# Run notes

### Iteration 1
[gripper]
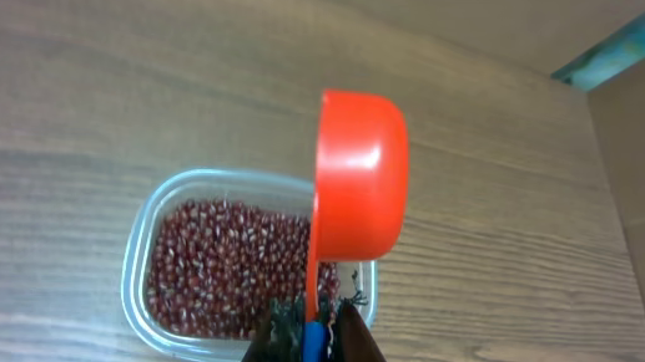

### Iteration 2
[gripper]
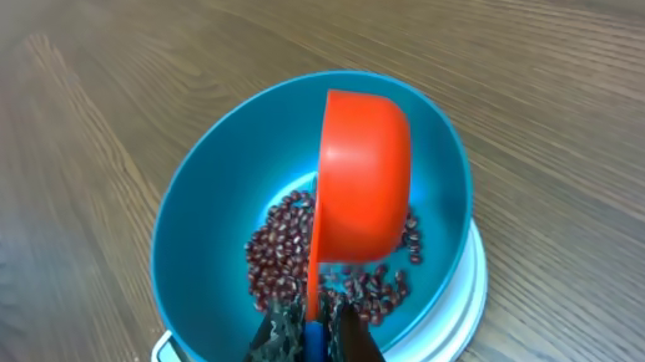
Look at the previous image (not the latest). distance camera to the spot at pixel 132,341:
27.8 centimetres

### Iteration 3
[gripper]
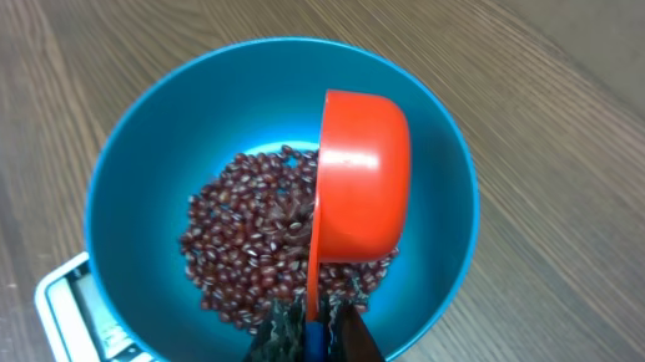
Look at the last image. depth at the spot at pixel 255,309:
20.4 centimetres

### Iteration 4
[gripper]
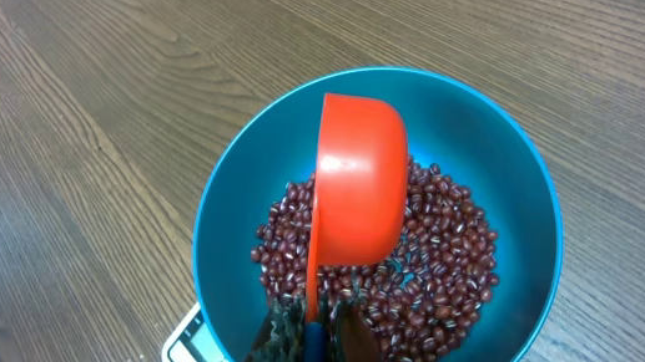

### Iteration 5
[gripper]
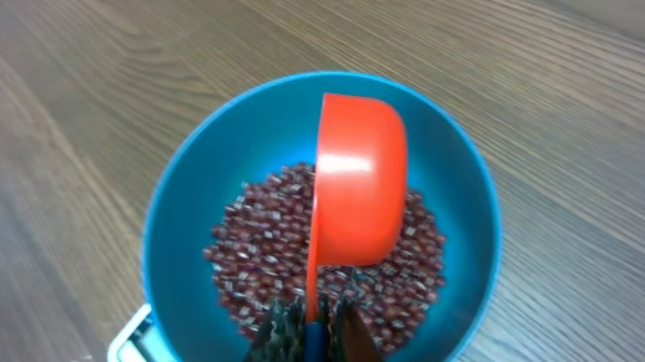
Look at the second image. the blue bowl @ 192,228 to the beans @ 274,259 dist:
5.3 centimetres

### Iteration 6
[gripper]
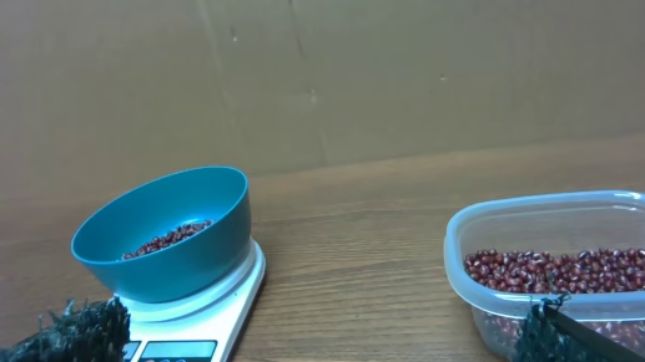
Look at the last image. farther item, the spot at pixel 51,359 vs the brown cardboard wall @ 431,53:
The brown cardboard wall @ 431,53
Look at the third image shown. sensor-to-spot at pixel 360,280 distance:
21.0 centimetres
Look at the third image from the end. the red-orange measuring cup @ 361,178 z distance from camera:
11.1 centimetres
